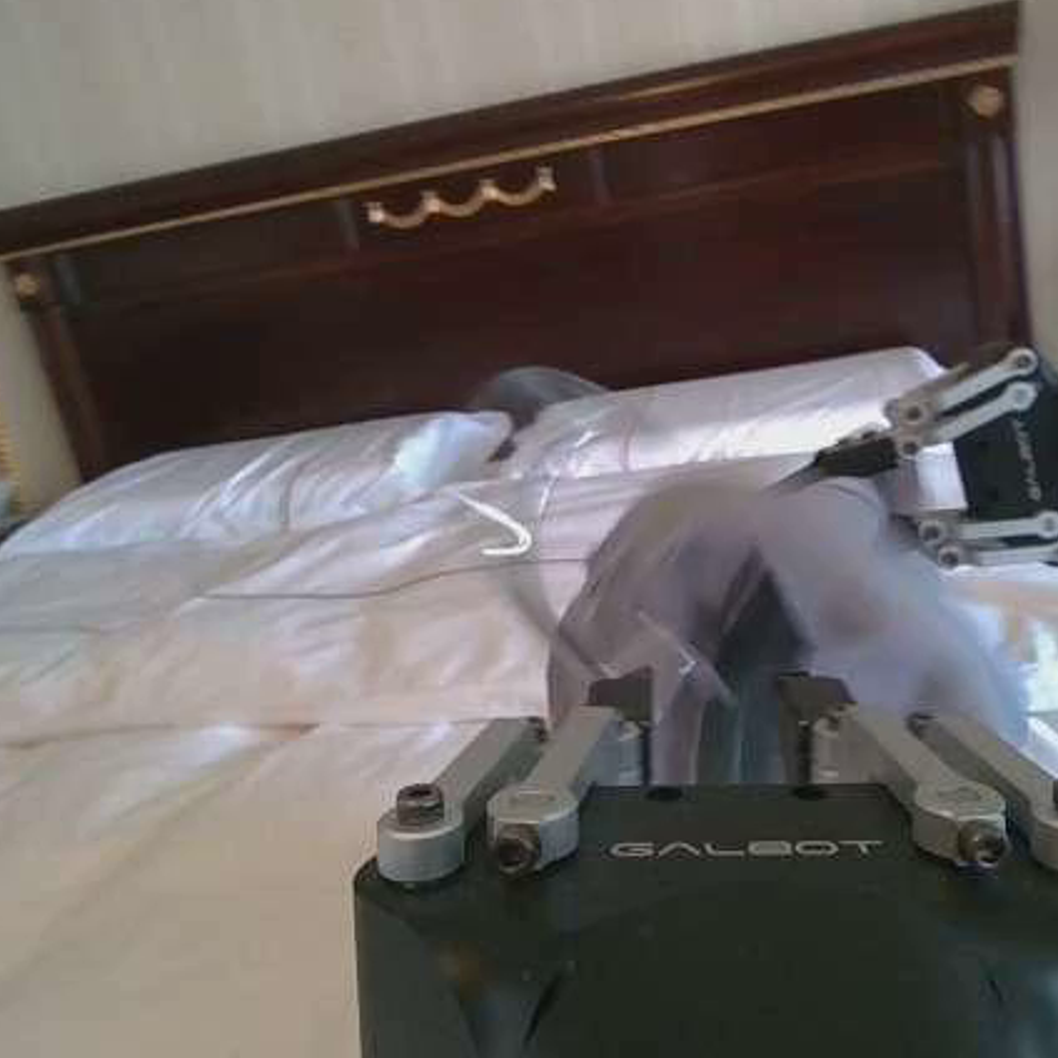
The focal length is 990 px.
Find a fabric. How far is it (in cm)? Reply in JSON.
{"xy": [235, 492], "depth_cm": 162.8}
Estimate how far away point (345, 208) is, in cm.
181.9
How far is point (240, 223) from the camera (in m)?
1.86
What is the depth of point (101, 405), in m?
2.04
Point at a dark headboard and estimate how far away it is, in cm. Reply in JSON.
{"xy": [799, 200], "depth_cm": 169.2}
